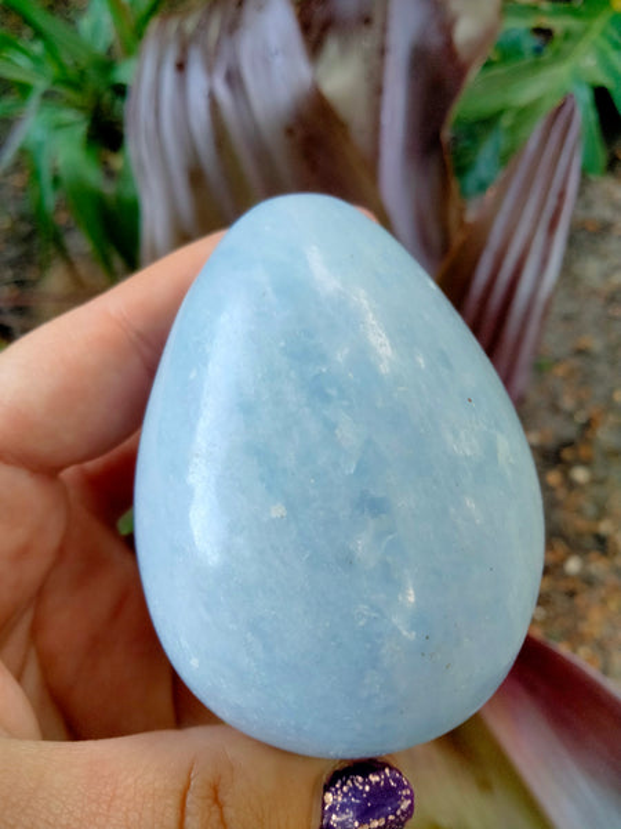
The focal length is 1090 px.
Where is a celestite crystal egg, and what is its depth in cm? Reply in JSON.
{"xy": [334, 493], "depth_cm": 13.2}
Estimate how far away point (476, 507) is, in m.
0.14
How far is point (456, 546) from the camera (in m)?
0.14
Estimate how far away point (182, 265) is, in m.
0.17
